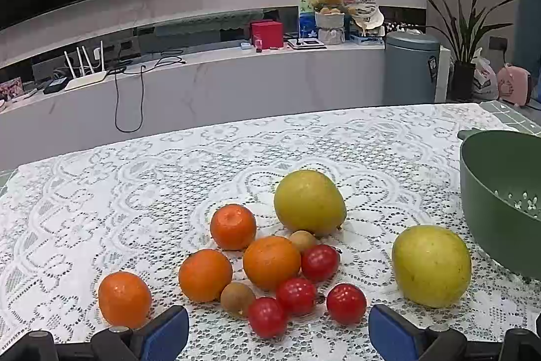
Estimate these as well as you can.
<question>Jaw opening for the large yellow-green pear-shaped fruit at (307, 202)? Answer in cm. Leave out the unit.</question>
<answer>6.7</answer>
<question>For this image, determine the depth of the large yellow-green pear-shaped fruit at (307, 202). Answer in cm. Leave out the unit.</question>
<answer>33.1</answer>
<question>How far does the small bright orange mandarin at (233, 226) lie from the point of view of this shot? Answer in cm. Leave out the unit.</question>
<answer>33.6</answer>
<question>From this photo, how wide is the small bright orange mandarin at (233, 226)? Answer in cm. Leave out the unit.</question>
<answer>4.3</answer>
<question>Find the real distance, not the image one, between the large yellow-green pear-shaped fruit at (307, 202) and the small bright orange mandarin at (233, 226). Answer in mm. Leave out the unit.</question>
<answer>71</answer>
